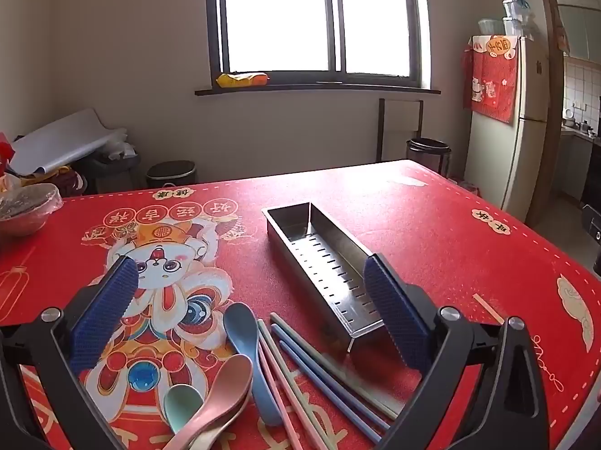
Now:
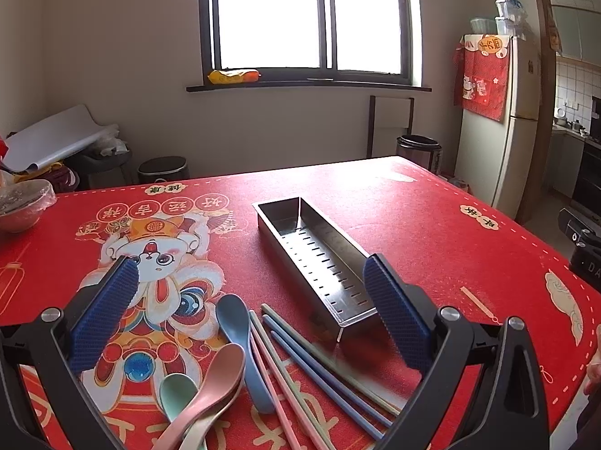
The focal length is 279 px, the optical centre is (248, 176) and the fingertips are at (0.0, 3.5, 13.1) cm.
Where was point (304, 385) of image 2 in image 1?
[313, 396]
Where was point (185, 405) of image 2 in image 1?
[190, 417]
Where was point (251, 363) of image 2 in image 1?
[259, 374]
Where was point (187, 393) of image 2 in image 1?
[192, 404]
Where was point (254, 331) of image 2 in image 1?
[262, 341]
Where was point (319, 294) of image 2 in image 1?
[329, 303]
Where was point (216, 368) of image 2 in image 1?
[222, 380]
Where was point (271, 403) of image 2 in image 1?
[279, 415]
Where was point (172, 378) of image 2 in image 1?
[177, 388]
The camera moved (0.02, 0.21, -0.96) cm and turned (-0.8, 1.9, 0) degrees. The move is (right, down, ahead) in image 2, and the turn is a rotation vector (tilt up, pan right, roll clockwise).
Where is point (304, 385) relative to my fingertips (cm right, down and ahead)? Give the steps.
In image 1: (313, 396)
Lens distortion: too large to triangulate
Depth by eye ≈ 20.5 cm
Right of the camera ≈ 5.3 cm
Down from the camera ≈ 19.7 cm
From the fingertips = (right, down, depth) - fingertips = (5.3, 19.7, 20.5) - (0.0, 3.5, 13.1) = (5.3, 16.2, 7.4) cm
Between the fingers? no
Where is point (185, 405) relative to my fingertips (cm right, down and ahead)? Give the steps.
In image 1: (190, 417)
Lens distortion: too large to triangulate
Depth by eye ≈ 17.6 cm
Right of the camera ≈ -5.4 cm
Down from the camera ≈ 19.8 cm
From the fingertips = (right, down, depth) - fingertips = (-5.4, 19.8, 17.6) - (0.0, 3.5, 13.1) = (-5.4, 16.3, 4.5) cm
Between the fingers? no
